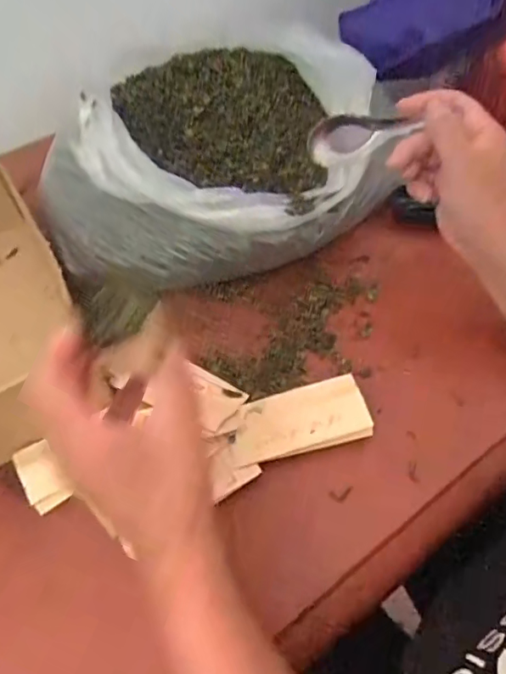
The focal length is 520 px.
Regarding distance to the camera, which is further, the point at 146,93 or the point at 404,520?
the point at 146,93

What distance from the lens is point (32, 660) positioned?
1.128ft

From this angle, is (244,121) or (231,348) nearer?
(231,348)

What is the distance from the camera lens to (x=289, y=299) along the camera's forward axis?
495mm

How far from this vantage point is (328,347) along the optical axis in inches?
17.92

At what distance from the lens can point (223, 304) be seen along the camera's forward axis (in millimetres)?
499

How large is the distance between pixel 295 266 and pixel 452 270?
156mm

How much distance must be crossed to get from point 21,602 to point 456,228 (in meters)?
0.417

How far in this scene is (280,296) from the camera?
0.497m

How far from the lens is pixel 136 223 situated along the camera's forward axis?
1.556ft

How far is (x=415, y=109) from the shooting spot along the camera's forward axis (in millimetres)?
393

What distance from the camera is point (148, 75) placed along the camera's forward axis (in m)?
0.594

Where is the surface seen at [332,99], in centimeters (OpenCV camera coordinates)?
(9.3, -27.8, 61.0)

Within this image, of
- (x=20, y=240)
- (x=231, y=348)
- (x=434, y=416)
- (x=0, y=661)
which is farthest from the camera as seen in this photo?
(x=20, y=240)

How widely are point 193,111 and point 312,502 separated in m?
0.455

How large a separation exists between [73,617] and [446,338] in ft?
1.221

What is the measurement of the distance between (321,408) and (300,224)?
0.163 m

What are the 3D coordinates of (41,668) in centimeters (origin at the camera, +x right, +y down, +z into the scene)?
(-13.9, 21.8, 34.3)

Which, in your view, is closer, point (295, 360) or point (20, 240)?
point (295, 360)

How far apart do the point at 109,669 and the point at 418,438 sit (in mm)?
273

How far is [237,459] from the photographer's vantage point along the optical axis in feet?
1.292

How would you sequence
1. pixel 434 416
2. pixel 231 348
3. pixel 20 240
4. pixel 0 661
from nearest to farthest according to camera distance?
pixel 0 661
pixel 434 416
pixel 231 348
pixel 20 240

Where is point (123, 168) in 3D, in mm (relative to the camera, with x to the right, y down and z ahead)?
(-113, -147, 455)
